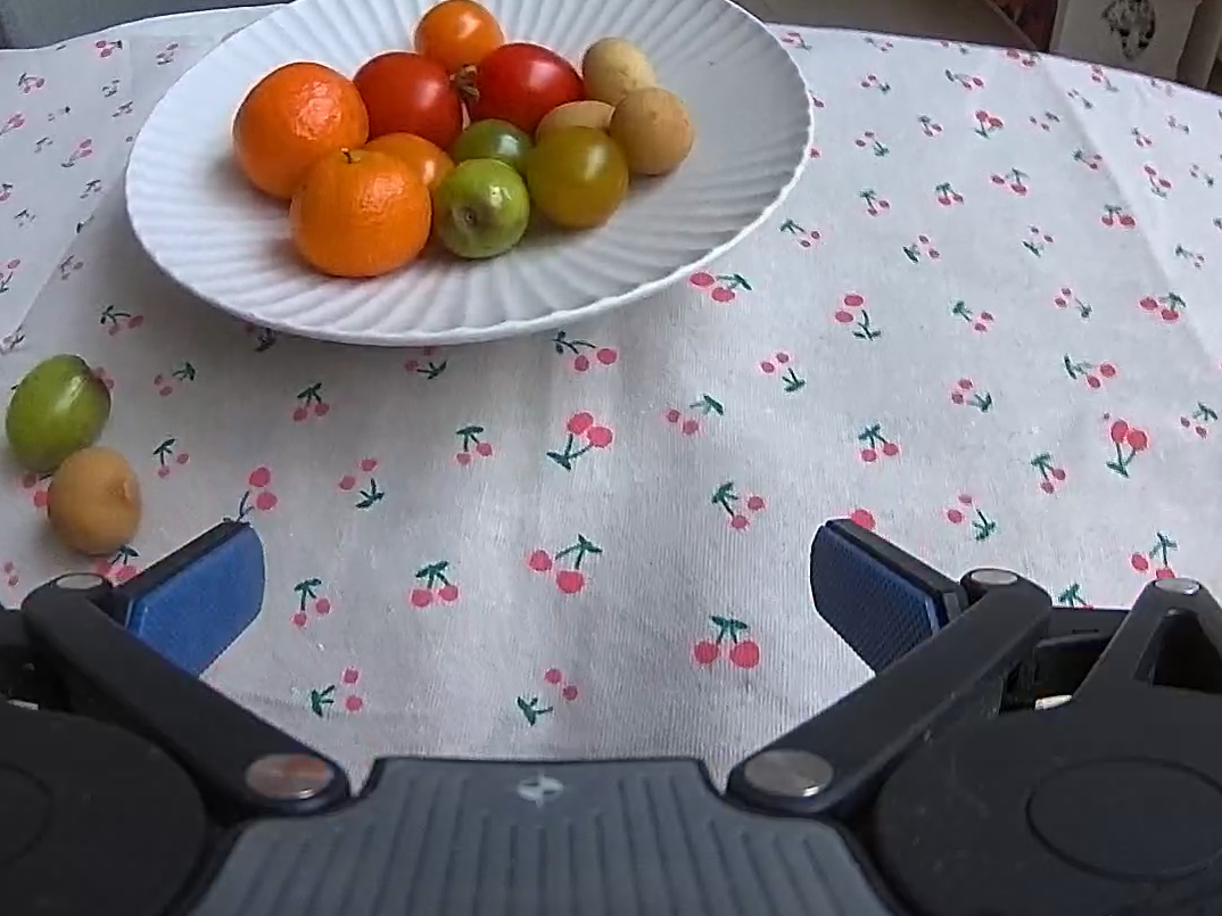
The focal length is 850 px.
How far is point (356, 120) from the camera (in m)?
0.239
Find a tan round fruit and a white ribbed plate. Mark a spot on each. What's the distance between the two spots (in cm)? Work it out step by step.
Tan round fruit: pixel (654, 125), depth ≈ 23.1 cm
White ribbed plate: pixel (205, 223), depth ≈ 23.1 cm
Gap across the image ≈ 13.1 cm
Depth gap = 23.1 - 23.1 = 0.0 cm
Straight-line distance = √(gap across the image² + depth gap²) = √(13.1² + 0.0²) = 13.1 cm
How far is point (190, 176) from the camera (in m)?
0.245
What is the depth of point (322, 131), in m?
0.232
